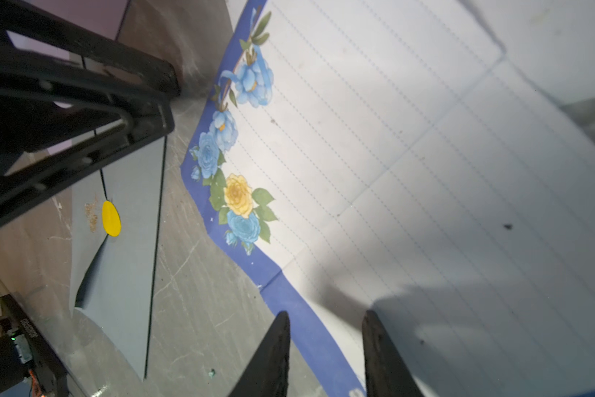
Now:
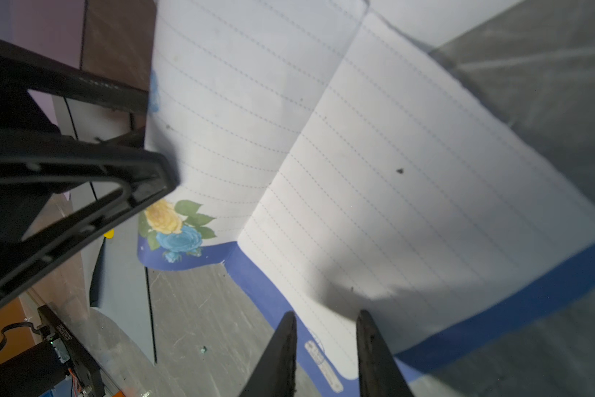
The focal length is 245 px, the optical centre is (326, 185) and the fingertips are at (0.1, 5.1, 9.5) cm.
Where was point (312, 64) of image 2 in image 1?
[425, 101]
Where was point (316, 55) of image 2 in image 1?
[433, 95]
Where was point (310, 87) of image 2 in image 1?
[416, 125]
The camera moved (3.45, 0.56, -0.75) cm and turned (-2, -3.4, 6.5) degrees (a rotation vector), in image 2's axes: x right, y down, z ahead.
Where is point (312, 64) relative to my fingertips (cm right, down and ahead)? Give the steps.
Same point in image 1: (425, 101)
Lens distortion: small
Corrected for the turn = (425, 101) rotated by (2, 3.4, -6.5) degrees = (433, 77)
Parallax in x = 433 - 312 = 121 px
Pixels from centre = 433 - 326 = 107 px
Depth = (focal length × move right - pixels from centre × move ahead) / parallax = (245 × 3.45 - 107 × (-0.75)) / 121 = (845.25 - (-80.25)) / 121 = 925.5 / 121 = 7.6 cm
Right of the camera ≈ -0.4 cm
Down from the camera ≈ -3.5 cm
From the fingertips = (right, down, depth) - fingertips = (-0.4, -3.5, 7.6) - (0.1, 5.1, 9.5) = (-0.5, -8.6, -1.9) cm
Between the fingers? no
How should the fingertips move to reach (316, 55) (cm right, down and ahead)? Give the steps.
Same point in image 1: (433, 95)
Lens distortion: small
Corrected for the turn = (433, 95) rotated by (2, 3.4, -6.5) degrees = (441, 70)
Parallax in x = 441 - 316 = 125 px
Pixels from centre = 441 - 326 = 115 px
Depth = (focal length × move right - pixels from centre × move ahead) / parallax = (245 × 3.45 - 115 × (-0.75)) / 125 = (845.25 - (-86.25)) / 125 = 931.5 / 125 = 7.5 cm
Right of the camera ≈ -0.3 cm
Down from the camera ≈ -3.7 cm
From the fingertips = (right, down, depth) - fingertips = (-0.3, -3.7, 7.5) - (0.1, 5.1, 9.5) = (-0.4, -8.8, -2.0) cm
Between the fingers? no
